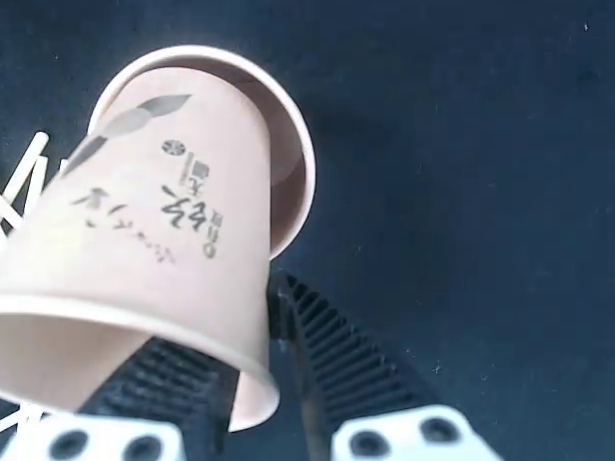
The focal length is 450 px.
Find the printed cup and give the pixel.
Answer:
(156, 248)

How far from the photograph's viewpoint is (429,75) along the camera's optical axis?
223mm

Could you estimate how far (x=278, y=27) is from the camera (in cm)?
21.5

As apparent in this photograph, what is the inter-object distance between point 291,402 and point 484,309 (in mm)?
128

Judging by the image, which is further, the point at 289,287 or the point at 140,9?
the point at 140,9

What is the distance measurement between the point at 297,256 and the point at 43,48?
0.16m

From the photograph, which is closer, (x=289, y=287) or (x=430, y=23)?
(x=289, y=287)

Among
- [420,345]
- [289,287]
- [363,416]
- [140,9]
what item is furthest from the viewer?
[420,345]

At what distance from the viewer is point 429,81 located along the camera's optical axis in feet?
0.73

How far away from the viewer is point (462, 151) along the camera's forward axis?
0.23 m

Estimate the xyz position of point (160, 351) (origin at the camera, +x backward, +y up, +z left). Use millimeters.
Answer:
(-96, -26, 31)

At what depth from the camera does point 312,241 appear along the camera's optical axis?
24.7cm

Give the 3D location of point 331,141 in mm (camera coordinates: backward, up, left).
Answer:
(-231, 46, -13)

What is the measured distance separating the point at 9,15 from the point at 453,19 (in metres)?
0.21

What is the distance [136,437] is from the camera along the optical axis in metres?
0.07

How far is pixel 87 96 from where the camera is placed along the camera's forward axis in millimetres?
222

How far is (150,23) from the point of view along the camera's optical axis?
0.21 m

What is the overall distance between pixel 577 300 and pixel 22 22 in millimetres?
327
